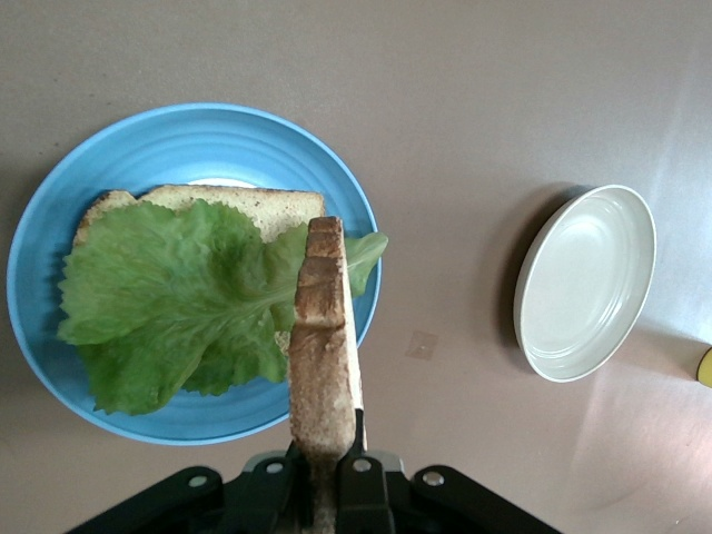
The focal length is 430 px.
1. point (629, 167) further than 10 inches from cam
Yes.
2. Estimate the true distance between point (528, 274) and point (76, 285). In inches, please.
Approximately 12.8 inches.
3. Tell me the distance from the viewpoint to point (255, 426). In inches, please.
Approximately 11.1 inches.
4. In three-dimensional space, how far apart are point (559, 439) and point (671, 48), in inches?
Approximately 16.9 inches.
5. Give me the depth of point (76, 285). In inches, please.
Approximately 8.3 inches.
